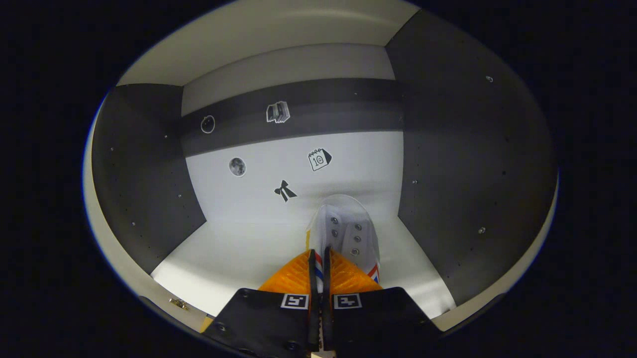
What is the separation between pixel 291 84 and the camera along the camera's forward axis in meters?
0.22

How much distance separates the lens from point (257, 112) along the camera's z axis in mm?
239

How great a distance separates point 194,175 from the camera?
0.929ft

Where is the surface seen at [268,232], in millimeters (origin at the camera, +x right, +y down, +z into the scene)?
(-107, 119, 308)

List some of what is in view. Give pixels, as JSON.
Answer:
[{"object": "tall grey-and-white shoe cabinet", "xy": [477, 149]}]

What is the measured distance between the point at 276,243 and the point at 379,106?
0.34 metres

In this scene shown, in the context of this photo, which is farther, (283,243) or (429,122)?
(283,243)

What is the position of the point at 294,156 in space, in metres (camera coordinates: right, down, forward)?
(-0.043, -0.052, 0.270)

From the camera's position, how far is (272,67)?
204 millimetres

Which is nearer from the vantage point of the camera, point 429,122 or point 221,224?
point 429,122

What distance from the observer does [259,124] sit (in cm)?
24.7

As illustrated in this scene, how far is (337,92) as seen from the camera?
22.5 centimetres

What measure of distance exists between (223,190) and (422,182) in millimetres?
377

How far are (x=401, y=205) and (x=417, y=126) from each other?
184 mm

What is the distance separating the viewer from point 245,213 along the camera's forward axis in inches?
12.42

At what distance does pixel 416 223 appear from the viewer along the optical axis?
0.770 feet

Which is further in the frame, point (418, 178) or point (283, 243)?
point (283, 243)

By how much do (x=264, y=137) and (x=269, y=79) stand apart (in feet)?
0.41
